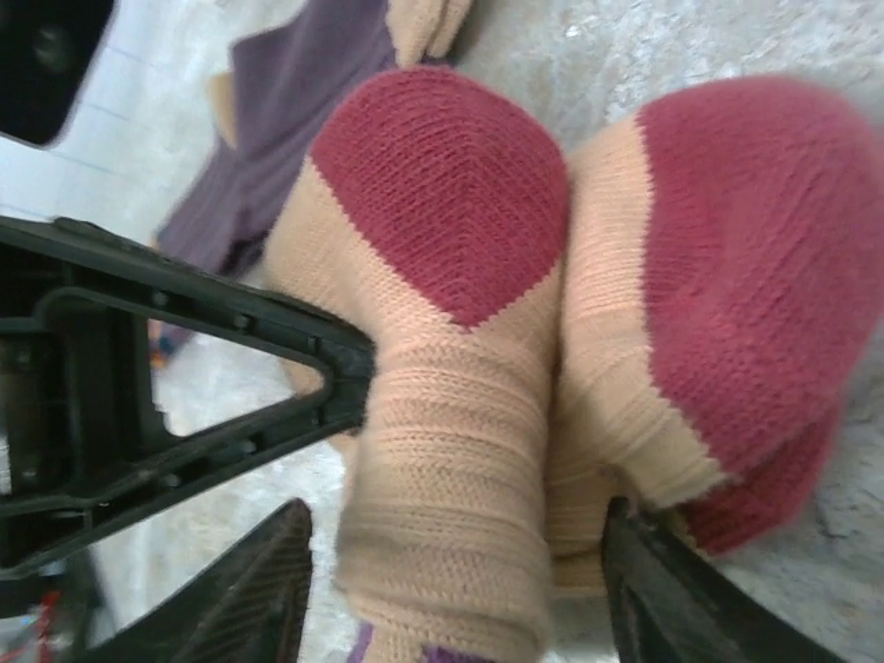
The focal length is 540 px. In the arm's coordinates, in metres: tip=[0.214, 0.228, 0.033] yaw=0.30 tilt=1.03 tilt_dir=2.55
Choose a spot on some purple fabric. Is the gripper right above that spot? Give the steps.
Purple fabric: pixel (296, 69)
Spot straight below the gripper: (459, 529)
Offset right in the picture ≈ -0.095 m
Offset up in the picture ≈ 0.163 m
Picture right, in the arm's axes = (cos(yaw), sin(yaw)) = (cos(0.30), sin(0.30)) = (0.955, 0.296)
Picture up, in the arm's axes = (-sin(yaw), cos(yaw)) = (-0.296, 0.955)
Move = offset right × picture right + offset up × picture up = -0.095 × (0.955, 0.296) + 0.163 × (-0.296, 0.955) = (-0.139, 0.128) m
Target = tip + move = (0.214, 0.228) + (-0.139, 0.128) = (0.075, 0.356) m
Distance to move = √((-0.139)² + 0.128²) = 0.189 m
Lined up (within 0.02 m)? 0.189 ≥ 0.02, so no
